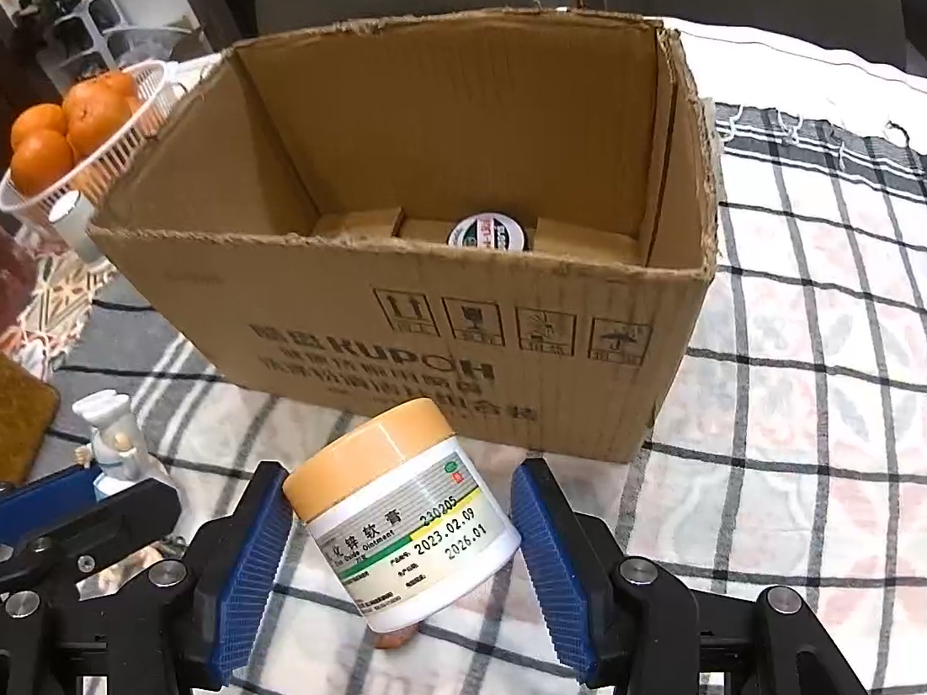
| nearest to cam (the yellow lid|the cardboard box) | The yellow lid |
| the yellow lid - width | 1 centimeter |
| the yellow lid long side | 4 centimeters |
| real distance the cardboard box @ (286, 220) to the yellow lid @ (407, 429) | 26 centimeters |
